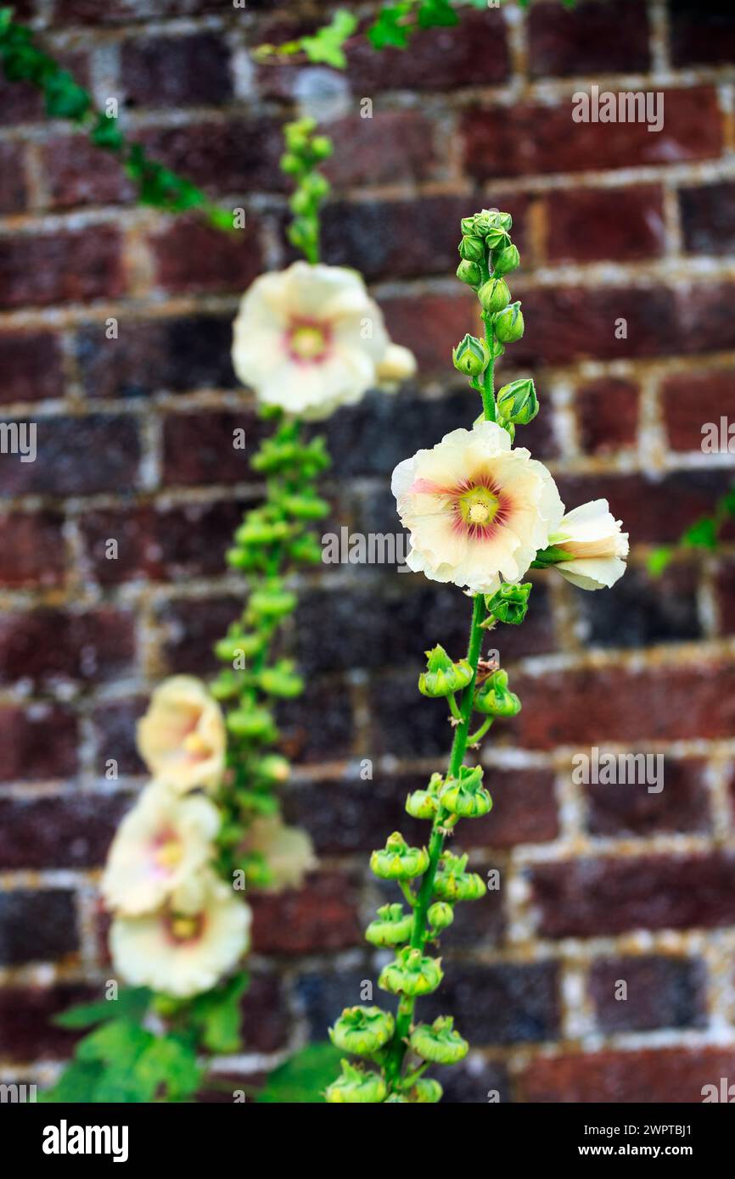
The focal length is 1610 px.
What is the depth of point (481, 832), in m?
1.355
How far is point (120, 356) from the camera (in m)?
1.380
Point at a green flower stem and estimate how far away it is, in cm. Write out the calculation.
Location: (435, 846)
Edge pixels: (389, 1082), (481, 595)
Size in the image = sqrt((481 - 389)^2 + (1082 - 595)^2) = 496 px
Real size ≈ 26.0 cm
Distance = focal length * real size / size in the image = 1610 * 26.0 / 496 = 84.4 cm
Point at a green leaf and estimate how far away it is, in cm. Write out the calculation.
Location: (108, 1009)
Edge pixels: (54, 1022), (150, 999)
Size in the image = sqrt((150 - 54)^2 + (1022 - 999)^2) = 99 px
Real size ≈ 7.7 cm
Distance = focal length * real size / size in the image = 1610 * 7.7 / 99 = 125.2 cm
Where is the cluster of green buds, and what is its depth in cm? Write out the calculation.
Location: (260, 634)
Edge pixels: (227, 875), (292, 422)
Size in the image = sqrt((292 - 227)^2 + (875 - 422)^2) = 458 px
Real size ≈ 35.6 cm
Distance = focal length * real size / size in the image = 1610 * 35.6 / 458 = 125.1 cm
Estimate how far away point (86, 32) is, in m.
1.375
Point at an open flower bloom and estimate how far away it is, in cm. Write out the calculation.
Location: (313, 340)
Edge pixels: (235, 321), (414, 368)
Size in the image = sqrt((414 - 235)^2 + (368 - 321)^2) = 185 px
Real size ≈ 14.4 cm
Distance = focal length * real size / size in the image = 1610 * 14.4 / 185 = 125.3 cm
